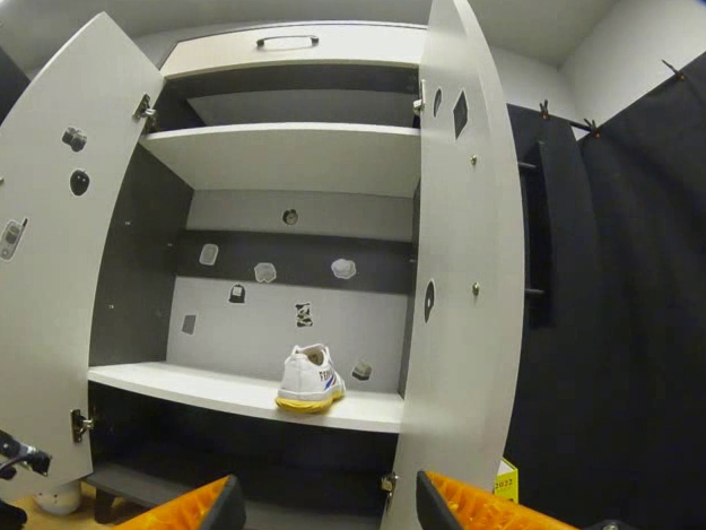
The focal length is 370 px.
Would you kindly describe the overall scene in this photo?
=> A tall cabinet stands with both doors open, and a white shoe with a yellow sole sits on one of its shelves. Black curtains hang to the right, and two orange gripper fingers reach in from the bottom edge.
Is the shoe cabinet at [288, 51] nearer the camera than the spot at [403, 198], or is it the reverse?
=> shoe cabinet at [288, 51]
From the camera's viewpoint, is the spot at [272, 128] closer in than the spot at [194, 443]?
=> yes
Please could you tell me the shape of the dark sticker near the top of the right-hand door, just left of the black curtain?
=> A diamond shape.
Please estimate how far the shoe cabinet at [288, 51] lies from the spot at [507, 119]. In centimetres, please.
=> 50.8
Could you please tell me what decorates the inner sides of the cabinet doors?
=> Several small stickers are scattered over the white surfaces of the doors.
